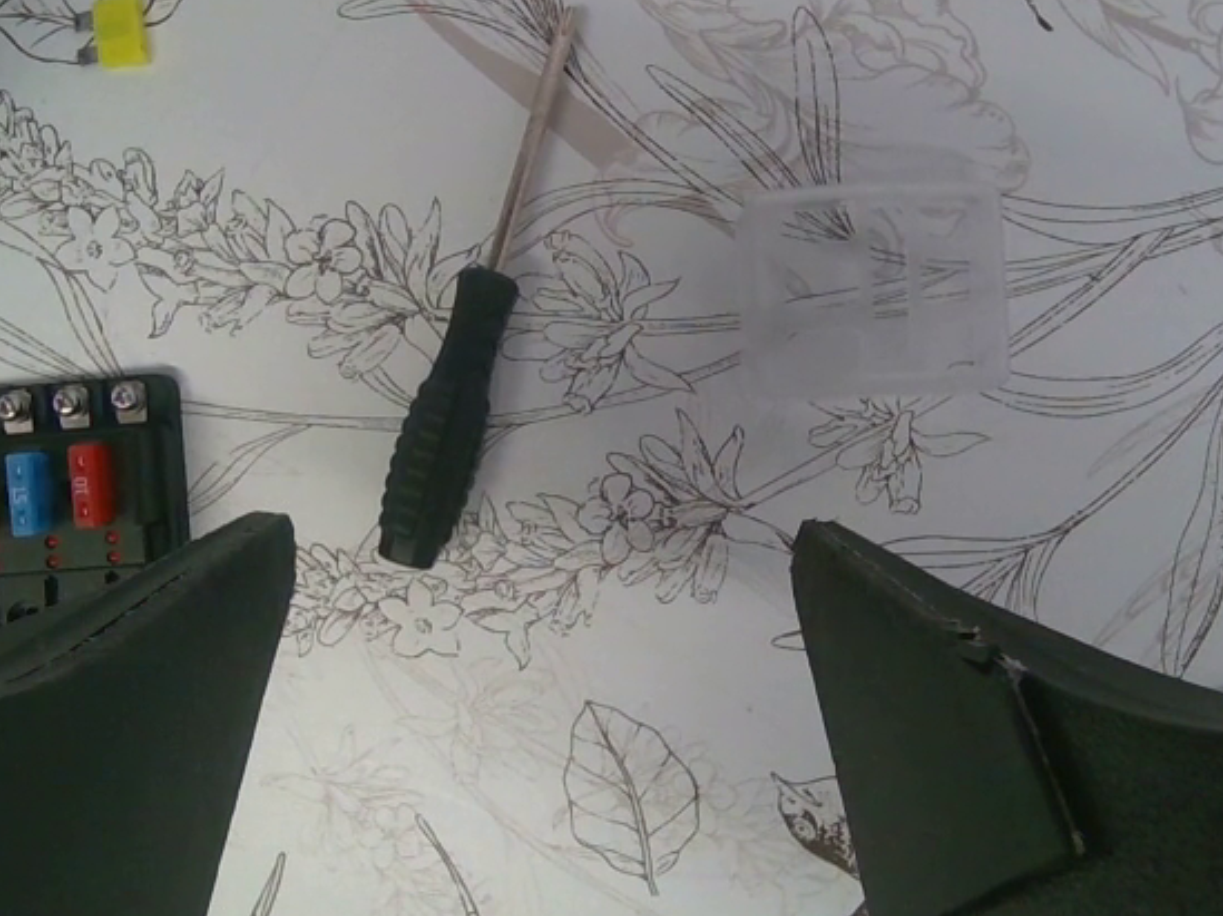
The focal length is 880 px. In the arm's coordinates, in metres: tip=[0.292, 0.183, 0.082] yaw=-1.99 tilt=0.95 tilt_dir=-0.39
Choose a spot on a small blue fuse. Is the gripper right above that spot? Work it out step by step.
Small blue fuse: at (25, 471)
Where the gripper would land: (545, 523)
Gap right in the picture ~ -0.117 m
Gap up in the picture ~ 0.012 m
Picture right, in the arm's axes = (cos(yaw), sin(yaw)) = (cos(-1.99), sin(-1.99)) = (-0.407, -0.913)
Picture up, in the arm's axes = (-sin(yaw), cos(yaw)) = (0.913, -0.407)
Move = gap right * picture right + gap up * picture up = -0.117 * (-0.407, -0.913) + 0.012 * (0.913, -0.407) = (0.059, 0.102) m
Goal = tip + move = (0.292, 0.183) + (0.059, 0.102) = (0.351, 0.285) m
Distance to move = sqrt(0.059**2 + 0.102**2) = 0.118 m
Lined up (within 0.02 m)? 0.118 >= 0.02, so no
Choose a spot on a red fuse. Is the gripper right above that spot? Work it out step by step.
Red fuse: at (90, 460)
Where the gripper would land: (545, 523)
Gap right in the picture ~ -0.103 m
Gap up in the picture ~ 0.015 m
Picture right, in the arm's axes = (cos(yaw), sin(yaw)) = (cos(-1.99), sin(-1.99)) = (-0.407, -0.913)
Picture up, in the arm's axes = (-sin(yaw), cos(yaw)) = (0.913, -0.407)
Move = gap right * picture right + gap up * picture up = -0.103 * (-0.407, -0.913) + 0.015 * (0.913, -0.407) = (0.056, 0.088) m
Goal = tip + move = (0.292, 0.183) + (0.056, 0.088) = (0.348, 0.271) m
Distance to move = sqrt(0.056**2 + 0.088**2) = 0.104 m
Lined up (within 0.02 m)? 0.104 >= 0.02, so no
